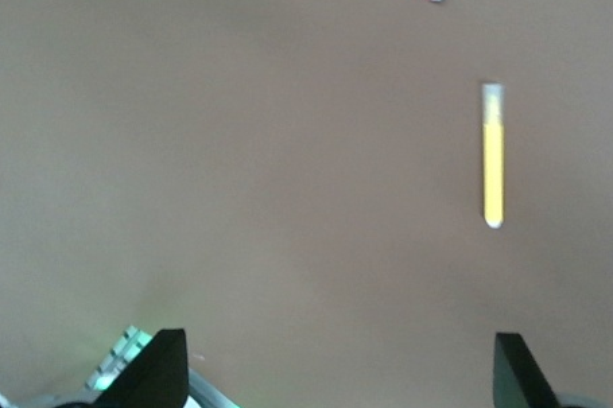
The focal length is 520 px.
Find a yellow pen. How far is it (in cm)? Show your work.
Position in the image: (492, 92)
Endpoints: (493, 84), (493, 228)
Span in the image = 228 − 84 = 144 px
Real span ≈ 13.5 cm
Distance from the camera = focal length × real span / span in the image = 520 × 13.5 / 144 = 48.8 cm
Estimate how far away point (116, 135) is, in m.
0.545
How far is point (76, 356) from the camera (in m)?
0.664
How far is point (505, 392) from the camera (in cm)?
13.3
